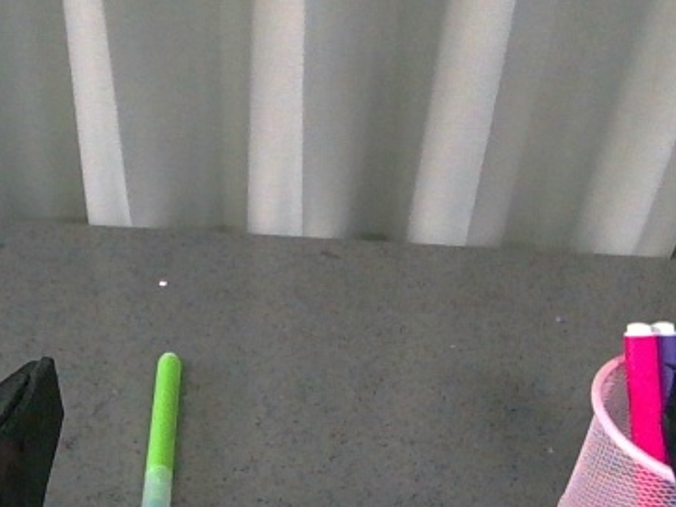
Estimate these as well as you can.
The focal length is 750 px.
lens-to-spot at pixel [393, 57] distance ... 61.0 cm.
depth reading for the spot at pixel [408, 346] ... 55.3 cm.
range the spot at pixel [408, 346] to the spot at pixel [393, 57] ... 23.4 cm.
